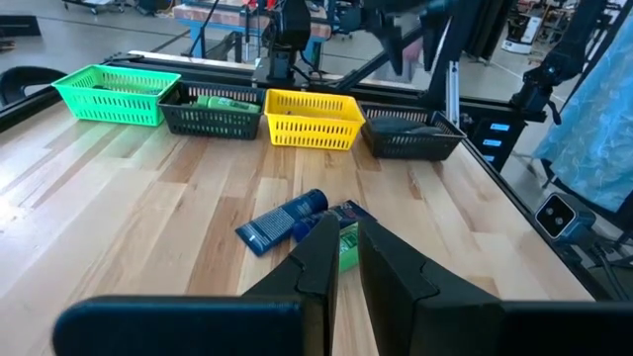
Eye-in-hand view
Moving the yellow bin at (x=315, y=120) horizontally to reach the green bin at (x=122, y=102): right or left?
Left.
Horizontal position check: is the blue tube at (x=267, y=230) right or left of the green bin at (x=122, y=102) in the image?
Right.
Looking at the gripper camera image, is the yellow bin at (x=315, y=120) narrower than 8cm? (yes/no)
No.
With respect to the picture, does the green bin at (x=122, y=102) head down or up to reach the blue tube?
Down.
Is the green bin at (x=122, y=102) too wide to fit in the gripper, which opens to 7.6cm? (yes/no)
Yes.
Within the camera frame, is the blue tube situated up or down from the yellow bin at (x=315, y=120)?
Down.
